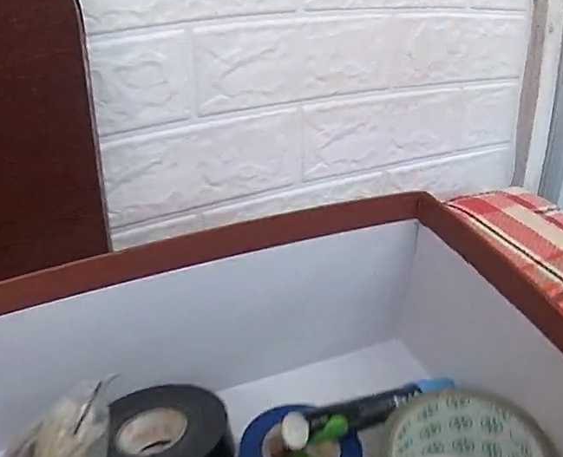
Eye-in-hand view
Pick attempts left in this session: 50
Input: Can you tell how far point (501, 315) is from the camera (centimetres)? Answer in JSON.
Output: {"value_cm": 29.4}
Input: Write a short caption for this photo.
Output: Open box of craft supplies by a white brick-patterned wall
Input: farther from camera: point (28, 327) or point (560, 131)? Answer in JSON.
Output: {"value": "point (560, 131)"}
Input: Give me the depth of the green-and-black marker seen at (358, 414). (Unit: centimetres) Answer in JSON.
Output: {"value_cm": 26.6}
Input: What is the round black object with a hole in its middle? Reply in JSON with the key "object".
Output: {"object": "roll of black tape"}
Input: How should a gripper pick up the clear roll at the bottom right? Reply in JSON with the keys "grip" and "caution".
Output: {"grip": "pinch the wall of the ring, with one finger inside the hole and one outside", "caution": "lift it straight up and avoid knocking the things beside it"}
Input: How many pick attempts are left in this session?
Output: There are 50 pick attempts left in this session.
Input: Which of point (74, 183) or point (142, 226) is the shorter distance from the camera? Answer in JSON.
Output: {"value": "point (74, 183)"}
